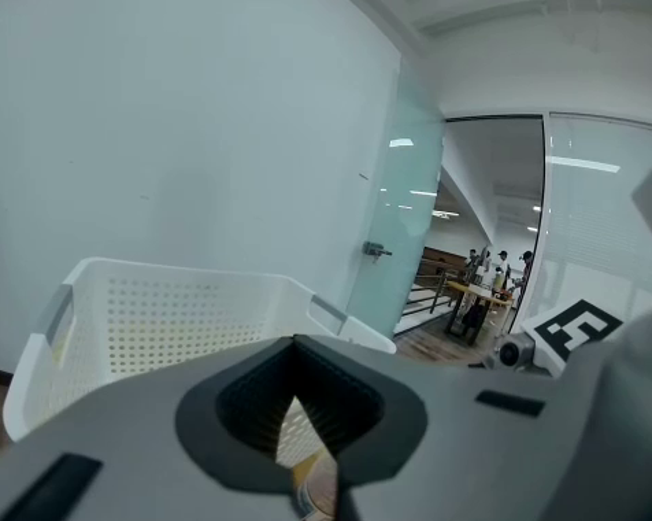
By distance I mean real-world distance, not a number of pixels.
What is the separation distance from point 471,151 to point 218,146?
141.82 inches

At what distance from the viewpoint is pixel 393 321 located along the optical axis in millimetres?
1904

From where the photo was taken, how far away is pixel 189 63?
0.43 m

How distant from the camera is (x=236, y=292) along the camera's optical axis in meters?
0.34

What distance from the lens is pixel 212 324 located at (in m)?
0.33

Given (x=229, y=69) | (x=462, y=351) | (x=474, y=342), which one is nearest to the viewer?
(x=229, y=69)

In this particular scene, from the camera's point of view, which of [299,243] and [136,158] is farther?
[299,243]

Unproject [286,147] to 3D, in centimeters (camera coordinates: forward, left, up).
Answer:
(79.9, 16.0, 48.9)

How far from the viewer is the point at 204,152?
59.3 cm

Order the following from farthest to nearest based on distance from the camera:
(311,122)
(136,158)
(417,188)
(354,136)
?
(417,188), (354,136), (311,122), (136,158)

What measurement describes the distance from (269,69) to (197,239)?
2.515 feet

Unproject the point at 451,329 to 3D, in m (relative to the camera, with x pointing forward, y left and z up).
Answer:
(3.532, -2.280, -1.281)

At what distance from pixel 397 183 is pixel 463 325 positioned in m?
3.70

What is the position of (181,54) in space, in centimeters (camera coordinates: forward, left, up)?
(39.4, 47.9, 71.1)

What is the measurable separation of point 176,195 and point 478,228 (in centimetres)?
554.4

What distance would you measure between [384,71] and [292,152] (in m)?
0.96

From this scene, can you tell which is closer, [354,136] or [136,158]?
[136,158]

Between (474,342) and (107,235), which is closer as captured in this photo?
(107,235)

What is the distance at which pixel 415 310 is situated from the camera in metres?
3.79

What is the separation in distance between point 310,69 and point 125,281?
108.9 centimetres

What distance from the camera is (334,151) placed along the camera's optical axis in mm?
975

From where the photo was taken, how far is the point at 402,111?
1164mm

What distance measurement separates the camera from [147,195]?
51.2 cm
